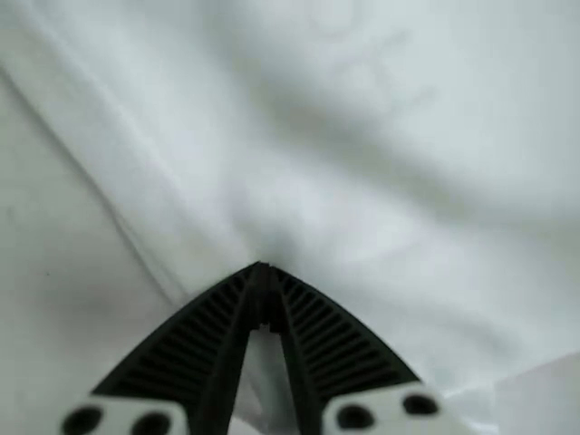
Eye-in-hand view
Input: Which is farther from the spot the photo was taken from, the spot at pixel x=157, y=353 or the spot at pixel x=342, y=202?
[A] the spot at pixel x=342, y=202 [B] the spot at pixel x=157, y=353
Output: A
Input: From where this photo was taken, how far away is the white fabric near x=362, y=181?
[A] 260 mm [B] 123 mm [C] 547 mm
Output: B
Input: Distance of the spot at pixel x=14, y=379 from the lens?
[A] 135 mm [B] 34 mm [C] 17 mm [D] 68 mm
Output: A
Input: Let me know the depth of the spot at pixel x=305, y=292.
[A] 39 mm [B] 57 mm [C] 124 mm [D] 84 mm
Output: C
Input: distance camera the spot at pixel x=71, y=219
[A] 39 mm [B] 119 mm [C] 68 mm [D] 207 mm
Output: B
